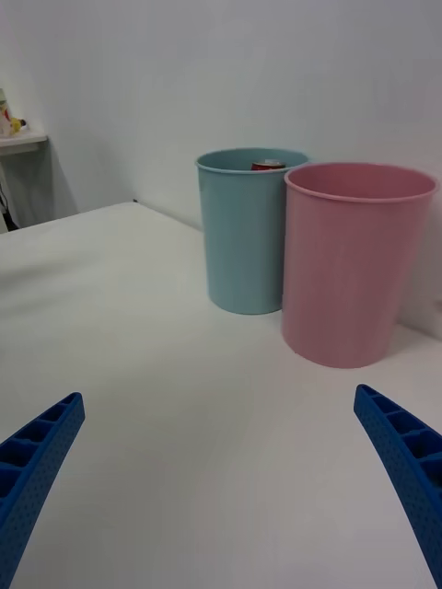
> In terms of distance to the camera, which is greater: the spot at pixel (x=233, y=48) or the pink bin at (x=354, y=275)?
the spot at pixel (x=233, y=48)
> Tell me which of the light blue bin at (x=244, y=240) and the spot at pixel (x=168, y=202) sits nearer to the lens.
the light blue bin at (x=244, y=240)
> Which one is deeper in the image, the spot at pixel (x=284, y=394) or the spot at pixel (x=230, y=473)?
the spot at pixel (x=284, y=394)
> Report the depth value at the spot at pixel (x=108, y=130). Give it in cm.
106.7 cm
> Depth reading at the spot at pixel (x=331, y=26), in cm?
46.4 cm
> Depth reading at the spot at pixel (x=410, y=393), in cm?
42.2 cm
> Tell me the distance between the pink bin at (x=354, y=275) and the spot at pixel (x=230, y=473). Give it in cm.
23.9 cm
